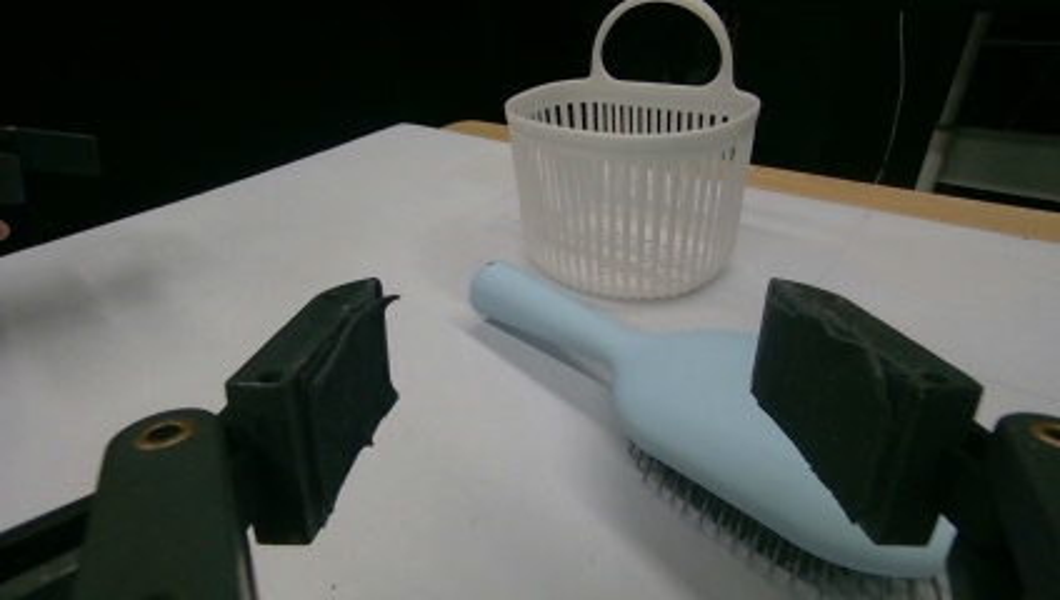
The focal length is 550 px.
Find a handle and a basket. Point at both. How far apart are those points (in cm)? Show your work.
Handle: at (516, 298), depth: about 26.0 cm
Basket: at (631, 148), depth: about 23.7 cm
Gap across the image: about 8.3 cm
Depth gap = 26.0 - 23.7 = 2.3 cm
Straight-line distance = sqrt(gap across the image^2 + depth gap^2) = sqrt(8.3^2 + 2.3^2) = 8.6 cm
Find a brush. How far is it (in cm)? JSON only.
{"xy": [711, 448], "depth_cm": 16.1}
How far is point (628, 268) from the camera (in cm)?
27.6
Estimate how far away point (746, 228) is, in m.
0.351
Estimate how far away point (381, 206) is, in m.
0.446
